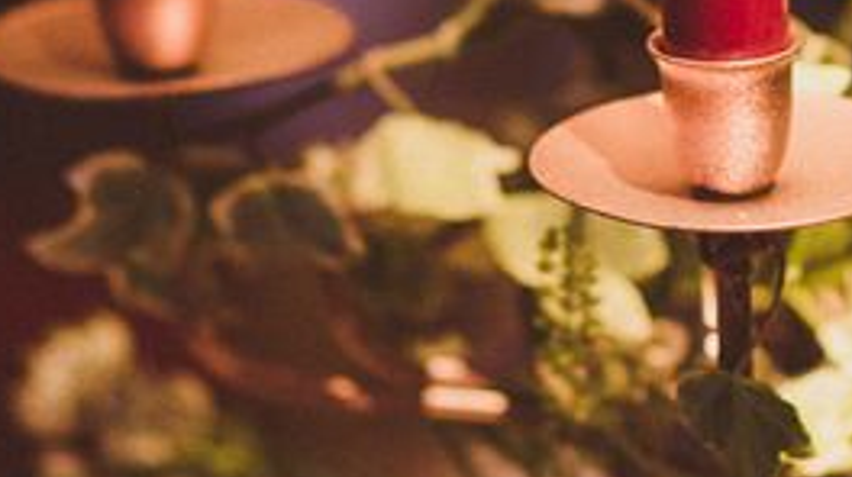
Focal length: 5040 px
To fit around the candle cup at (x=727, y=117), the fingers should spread 0.024 m.
